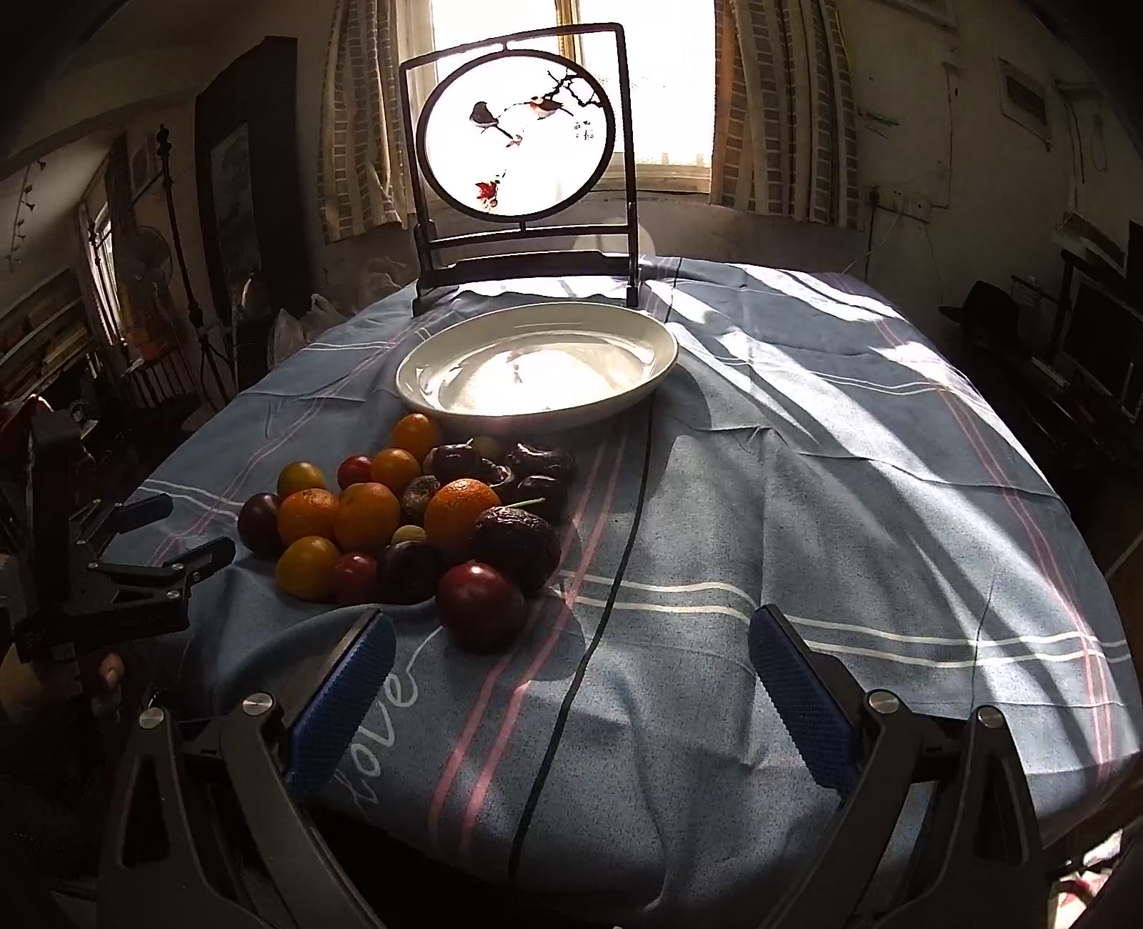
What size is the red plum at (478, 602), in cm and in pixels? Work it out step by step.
Actual size: about 4.2 cm
Edges: (453, 566), (507, 644)
Size in pixels = sqrt((507 - 453)^2 + (644 - 566)^2) = 95 px
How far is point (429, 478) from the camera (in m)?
0.26
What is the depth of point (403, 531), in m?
0.23
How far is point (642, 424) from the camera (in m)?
0.33
